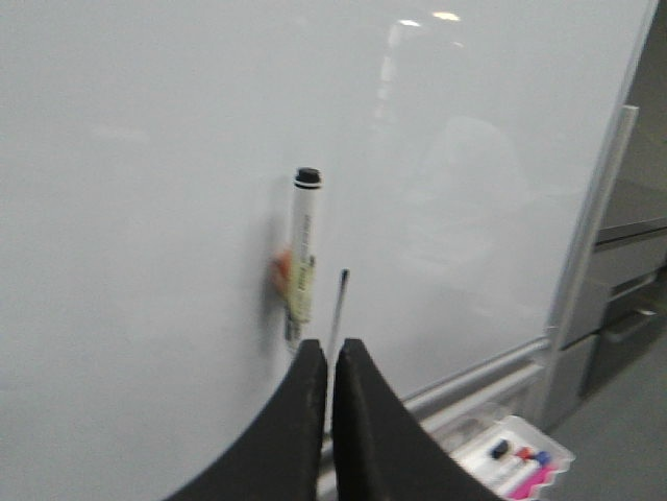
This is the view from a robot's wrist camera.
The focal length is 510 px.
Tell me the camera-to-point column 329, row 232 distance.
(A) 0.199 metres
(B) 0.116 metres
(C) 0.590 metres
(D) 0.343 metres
D

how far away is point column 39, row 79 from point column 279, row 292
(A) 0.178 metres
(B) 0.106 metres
A

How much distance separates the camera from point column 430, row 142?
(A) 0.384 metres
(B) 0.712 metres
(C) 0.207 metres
A

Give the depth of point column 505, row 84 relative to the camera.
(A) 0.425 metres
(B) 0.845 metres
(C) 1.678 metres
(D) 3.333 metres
A

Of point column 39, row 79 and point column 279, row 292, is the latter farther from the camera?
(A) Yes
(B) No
A

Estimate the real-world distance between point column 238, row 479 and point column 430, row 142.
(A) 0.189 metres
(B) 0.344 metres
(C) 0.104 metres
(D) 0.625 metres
B

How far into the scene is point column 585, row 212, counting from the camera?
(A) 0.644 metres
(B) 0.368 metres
A

